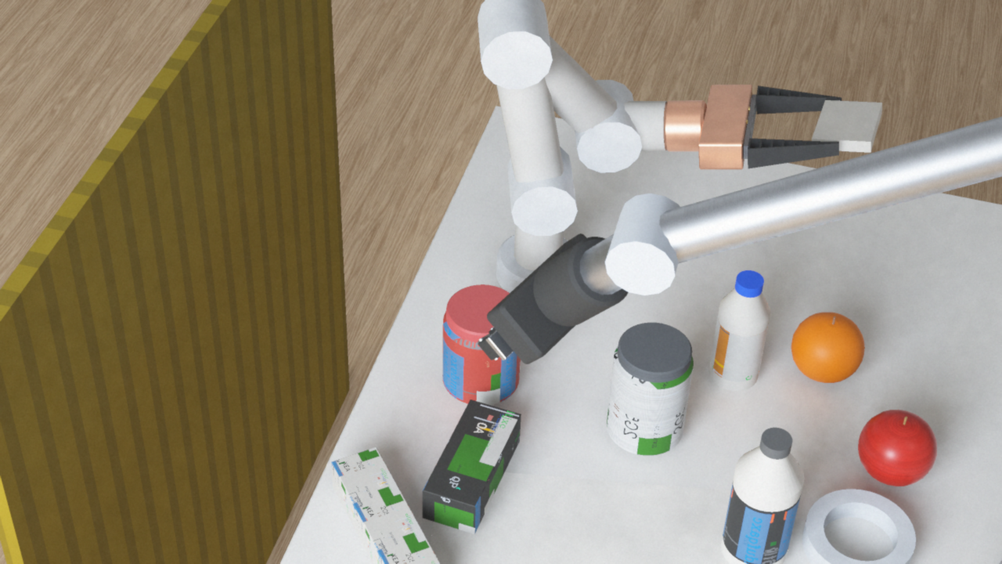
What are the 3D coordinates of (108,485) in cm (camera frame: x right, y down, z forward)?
(-42.9, 22.2, 184.8)

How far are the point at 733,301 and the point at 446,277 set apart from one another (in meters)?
0.372

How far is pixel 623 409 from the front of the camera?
179.3cm

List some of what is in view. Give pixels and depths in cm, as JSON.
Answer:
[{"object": "tray", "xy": [848, 124], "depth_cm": 188.6}, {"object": "bottle", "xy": [763, 502], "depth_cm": 164.3}]

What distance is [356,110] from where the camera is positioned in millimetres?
3315

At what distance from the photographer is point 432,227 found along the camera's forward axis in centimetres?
306.8

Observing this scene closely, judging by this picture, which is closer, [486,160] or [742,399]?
[742,399]

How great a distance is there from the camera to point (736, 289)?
1832 millimetres

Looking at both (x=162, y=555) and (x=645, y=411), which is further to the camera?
(x=162, y=555)

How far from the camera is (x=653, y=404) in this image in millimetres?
1770

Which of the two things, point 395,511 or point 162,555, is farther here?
point 162,555

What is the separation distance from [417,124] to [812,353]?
1549 millimetres

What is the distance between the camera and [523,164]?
1883mm

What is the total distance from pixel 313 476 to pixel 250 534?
249 millimetres

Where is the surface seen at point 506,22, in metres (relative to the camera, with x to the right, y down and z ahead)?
(0.006, -0.269, 1.755)

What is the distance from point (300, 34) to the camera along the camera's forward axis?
7.080 ft

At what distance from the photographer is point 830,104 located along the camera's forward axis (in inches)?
76.19

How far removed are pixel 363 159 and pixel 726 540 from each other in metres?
1.639
